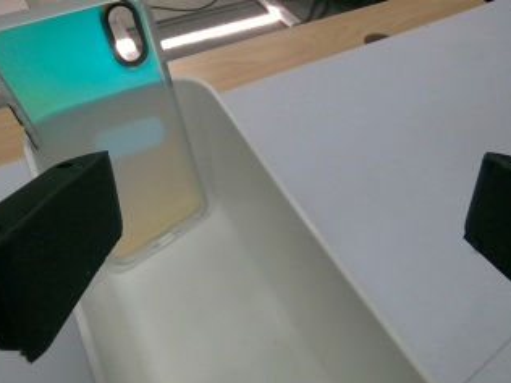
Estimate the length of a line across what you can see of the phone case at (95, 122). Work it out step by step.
Physical size: about 7.6 cm
Edge pixels: (34, 155), (171, 82)
Size in pixels = sqrt((171 - 34)^2 + (155 - 82)^2) = 155 px
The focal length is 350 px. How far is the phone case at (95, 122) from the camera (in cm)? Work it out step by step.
Depth = focal length * physical size / size in pixels = 350 * 7.6 / 155 = 17.2 cm
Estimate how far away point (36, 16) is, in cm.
14.1
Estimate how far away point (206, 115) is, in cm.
20.7
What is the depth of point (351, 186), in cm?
28.8
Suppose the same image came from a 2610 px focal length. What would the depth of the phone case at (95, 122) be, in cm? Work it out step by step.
Depth = focal length * physical size / size in pixels = 2610 * 7.6 / 155 = 128.0 cm
